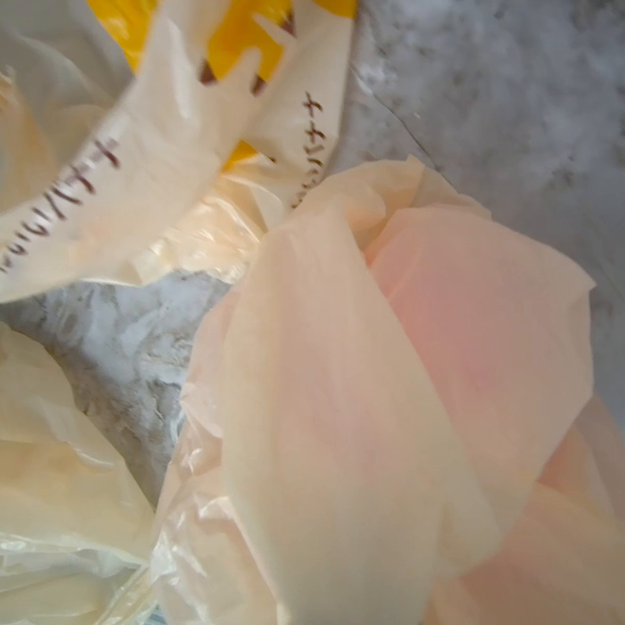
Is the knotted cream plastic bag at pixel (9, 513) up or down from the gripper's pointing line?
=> down
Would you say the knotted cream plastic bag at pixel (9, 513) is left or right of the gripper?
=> left
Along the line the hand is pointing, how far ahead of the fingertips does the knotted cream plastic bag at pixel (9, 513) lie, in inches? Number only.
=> 3.2
